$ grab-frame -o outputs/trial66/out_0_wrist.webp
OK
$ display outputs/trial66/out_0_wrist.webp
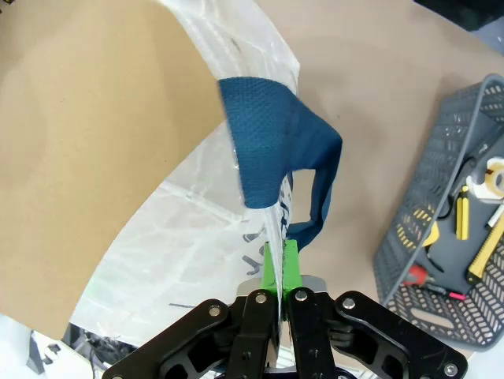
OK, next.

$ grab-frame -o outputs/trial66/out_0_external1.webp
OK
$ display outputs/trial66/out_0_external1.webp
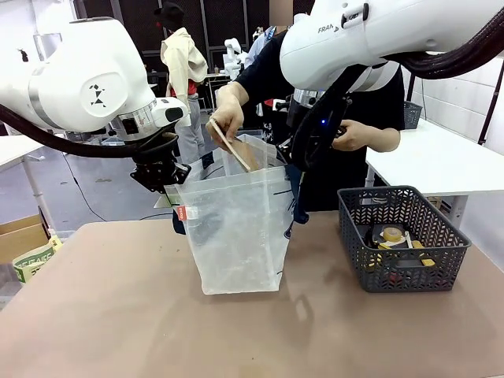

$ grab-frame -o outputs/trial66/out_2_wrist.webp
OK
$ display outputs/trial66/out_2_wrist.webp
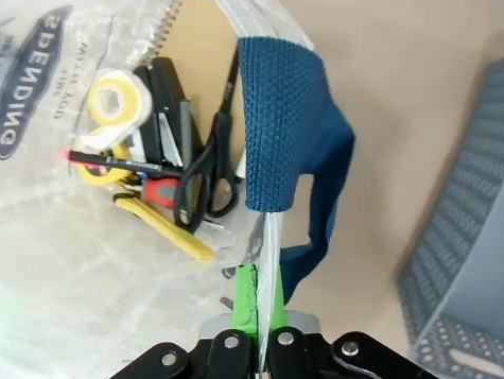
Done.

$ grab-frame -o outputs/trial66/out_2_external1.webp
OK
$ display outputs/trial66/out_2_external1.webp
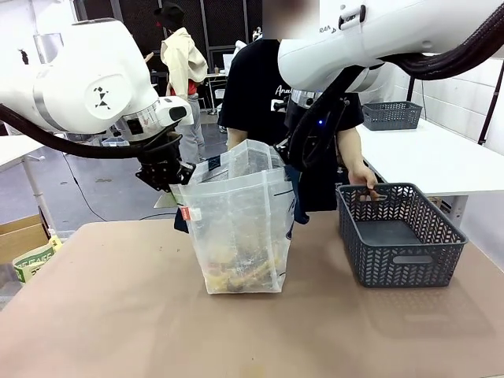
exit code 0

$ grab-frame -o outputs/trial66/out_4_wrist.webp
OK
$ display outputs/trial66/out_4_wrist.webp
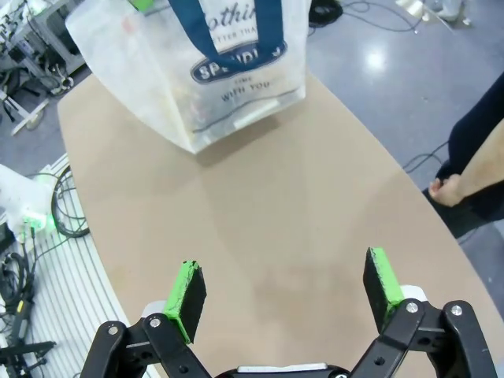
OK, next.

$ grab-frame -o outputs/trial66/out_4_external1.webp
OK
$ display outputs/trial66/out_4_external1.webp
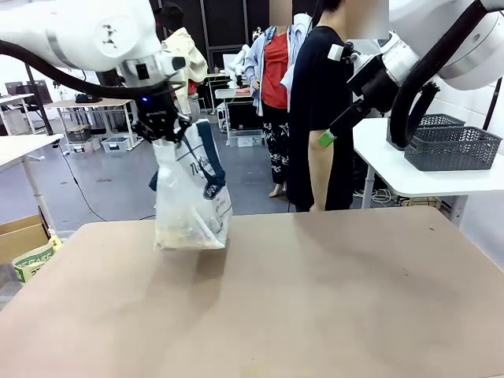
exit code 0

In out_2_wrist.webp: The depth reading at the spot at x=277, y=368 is 9 cm.
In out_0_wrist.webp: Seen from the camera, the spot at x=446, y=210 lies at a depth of 33 cm.
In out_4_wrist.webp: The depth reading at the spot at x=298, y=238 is 44 cm.
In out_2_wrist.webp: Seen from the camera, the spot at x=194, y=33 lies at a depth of 31 cm.
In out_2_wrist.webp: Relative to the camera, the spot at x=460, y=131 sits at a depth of 36 cm.
